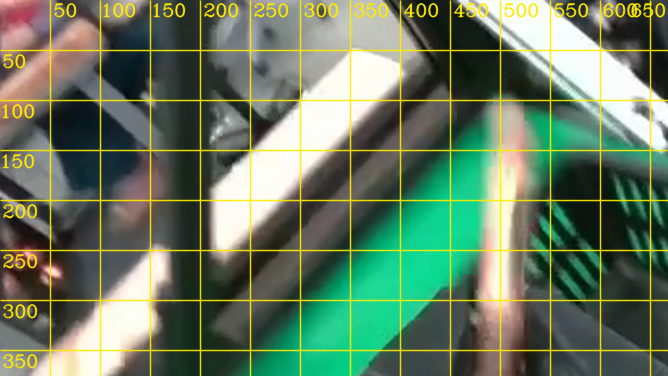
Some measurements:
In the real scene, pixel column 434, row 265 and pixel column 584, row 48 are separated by 12 centimeters, point to point.
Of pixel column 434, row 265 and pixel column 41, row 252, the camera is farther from pixel column 41, row 252.
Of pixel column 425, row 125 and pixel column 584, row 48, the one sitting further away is pixel column 425, row 125.
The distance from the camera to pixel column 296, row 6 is 263 centimeters.
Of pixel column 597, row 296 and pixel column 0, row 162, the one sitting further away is pixel column 0, row 162.
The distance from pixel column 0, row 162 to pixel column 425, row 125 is 119 centimeters.
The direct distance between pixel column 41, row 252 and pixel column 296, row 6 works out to 133 centimeters.
